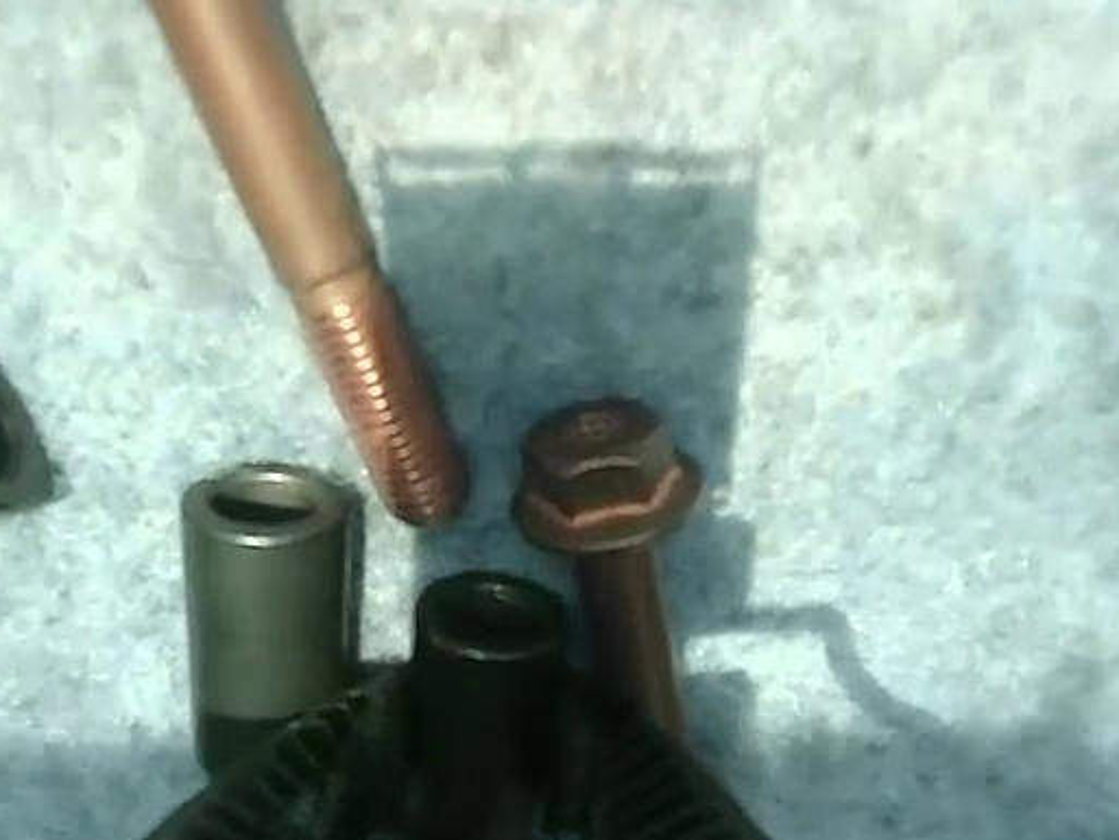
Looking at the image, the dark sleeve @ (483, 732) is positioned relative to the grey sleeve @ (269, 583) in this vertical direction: down.
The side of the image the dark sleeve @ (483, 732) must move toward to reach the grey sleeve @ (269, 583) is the left.
